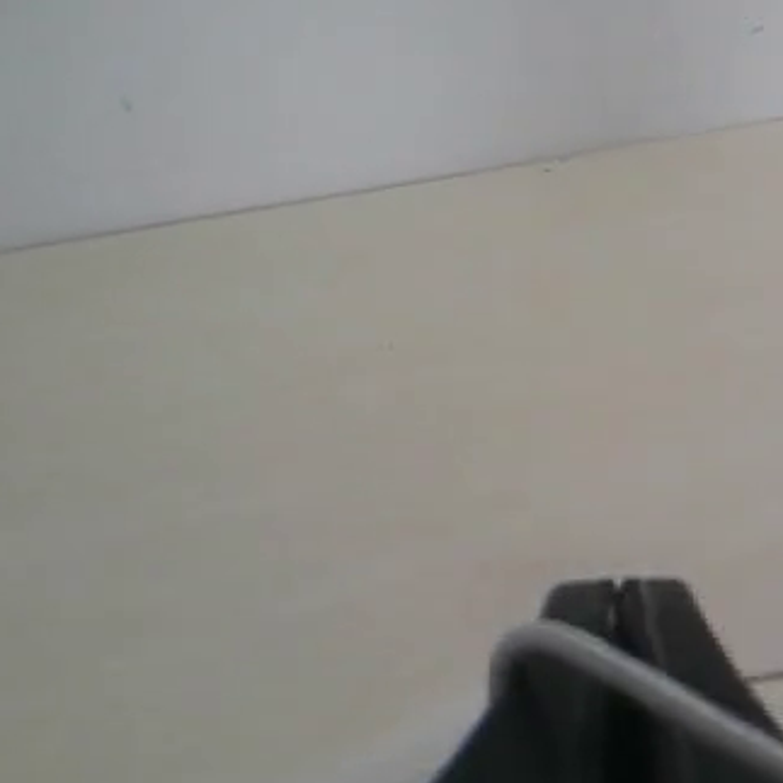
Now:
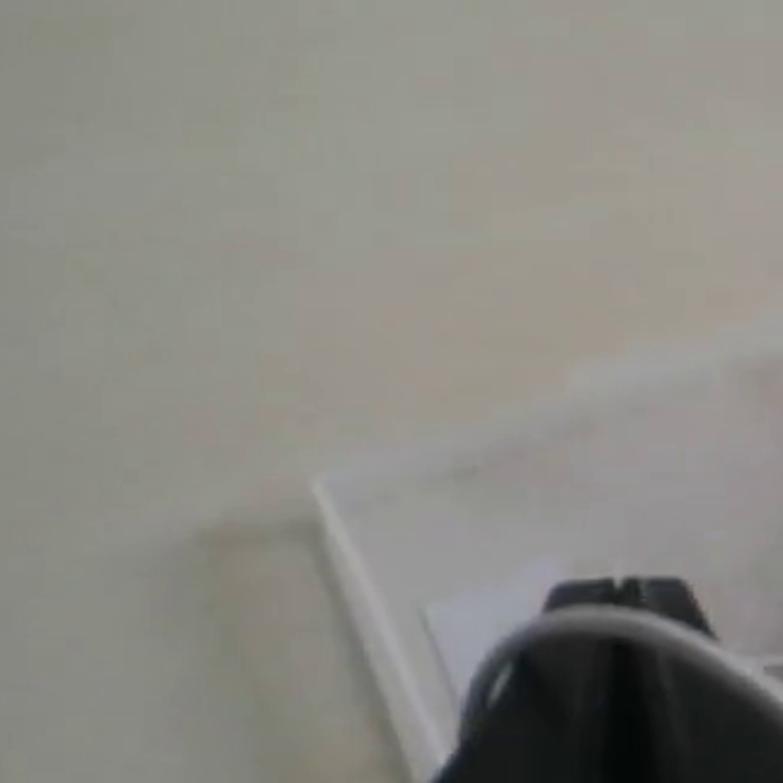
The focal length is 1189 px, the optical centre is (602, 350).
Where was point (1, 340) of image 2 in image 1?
out of view
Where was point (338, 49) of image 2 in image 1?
[208, 423]
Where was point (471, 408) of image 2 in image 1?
[319, 751]
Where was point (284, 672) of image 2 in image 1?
out of view
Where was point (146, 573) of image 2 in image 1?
out of view
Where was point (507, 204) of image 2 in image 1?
[359, 554]
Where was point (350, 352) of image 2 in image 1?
[206, 706]
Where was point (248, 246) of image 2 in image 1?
[114, 610]
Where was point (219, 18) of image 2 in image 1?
[99, 402]
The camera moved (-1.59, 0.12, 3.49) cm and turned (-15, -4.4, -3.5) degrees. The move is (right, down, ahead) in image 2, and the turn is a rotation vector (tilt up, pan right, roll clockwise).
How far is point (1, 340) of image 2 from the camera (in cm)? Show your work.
Match in image 1: out of view, so can't triangulate
Depth: about 21.7 cm
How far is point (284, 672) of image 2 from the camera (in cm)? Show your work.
Match in image 1: out of view, so can't triangulate
Depth: about 18.7 cm
